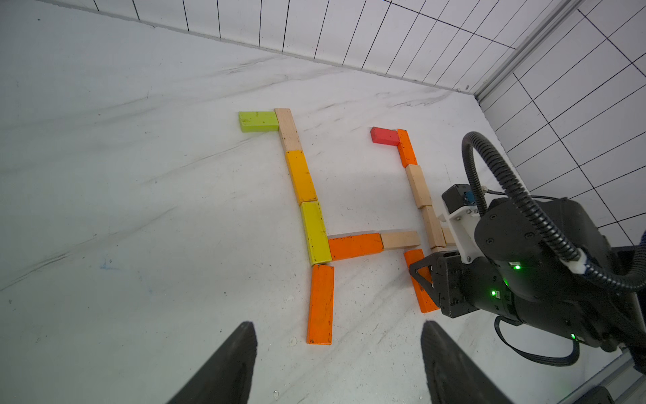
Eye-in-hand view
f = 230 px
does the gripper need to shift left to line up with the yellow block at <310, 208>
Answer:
Yes
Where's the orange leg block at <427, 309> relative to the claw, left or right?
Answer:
Right
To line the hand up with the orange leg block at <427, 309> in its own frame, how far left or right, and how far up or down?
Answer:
14.1 centimeters to the right; 20.2 centimeters down
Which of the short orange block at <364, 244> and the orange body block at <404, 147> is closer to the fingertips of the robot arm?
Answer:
The short orange block
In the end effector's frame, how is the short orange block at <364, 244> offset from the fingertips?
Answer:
4.7 centimeters to the right; 12.3 centimeters down; 22.2 centimeters forward
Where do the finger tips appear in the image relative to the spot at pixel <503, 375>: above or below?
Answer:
Above
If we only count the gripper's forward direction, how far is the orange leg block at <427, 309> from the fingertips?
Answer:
17.7 centimeters
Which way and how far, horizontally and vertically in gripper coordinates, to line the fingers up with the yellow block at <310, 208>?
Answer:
3.5 centimeters to the left; 7.3 centimeters down
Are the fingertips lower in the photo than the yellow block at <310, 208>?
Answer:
Yes
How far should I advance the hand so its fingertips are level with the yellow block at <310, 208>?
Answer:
24.0 centimeters
